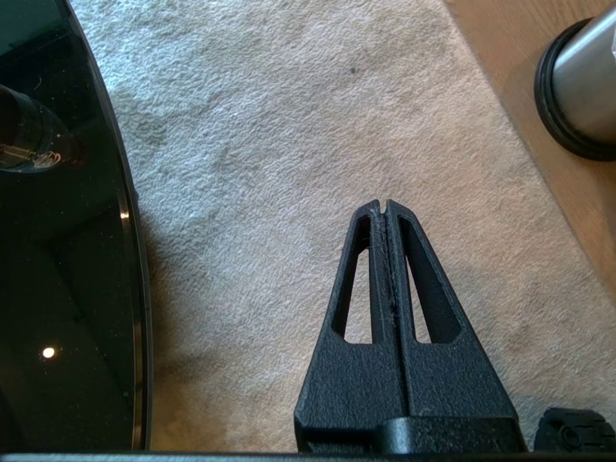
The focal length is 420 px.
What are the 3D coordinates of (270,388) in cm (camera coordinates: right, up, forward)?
(-5.6, -24.0, 64.2)

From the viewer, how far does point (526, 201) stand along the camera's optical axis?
63.6 centimetres

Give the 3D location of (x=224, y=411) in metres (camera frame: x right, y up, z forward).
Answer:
(-0.124, -0.274, 0.643)

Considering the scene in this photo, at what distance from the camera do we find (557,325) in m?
0.62

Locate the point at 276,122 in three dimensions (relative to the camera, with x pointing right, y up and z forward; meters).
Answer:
(-0.048, 0.168, 0.670)

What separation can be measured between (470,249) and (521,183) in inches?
5.26

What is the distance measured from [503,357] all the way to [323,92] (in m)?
0.50

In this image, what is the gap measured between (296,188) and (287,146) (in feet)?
0.22

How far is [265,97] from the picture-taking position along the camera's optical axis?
2.210 feet

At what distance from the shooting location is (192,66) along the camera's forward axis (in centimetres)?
68.5

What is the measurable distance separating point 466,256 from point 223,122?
0.43 meters

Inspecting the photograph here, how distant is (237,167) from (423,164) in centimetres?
29.1

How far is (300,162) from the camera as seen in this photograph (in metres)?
0.66

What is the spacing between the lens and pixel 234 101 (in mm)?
676

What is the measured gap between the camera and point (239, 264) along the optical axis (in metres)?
0.66

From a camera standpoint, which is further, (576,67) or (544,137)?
(544,137)

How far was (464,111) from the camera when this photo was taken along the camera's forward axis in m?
0.65

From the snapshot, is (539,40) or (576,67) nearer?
(576,67)

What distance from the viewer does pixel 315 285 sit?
651 millimetres

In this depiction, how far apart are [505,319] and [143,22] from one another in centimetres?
73.8
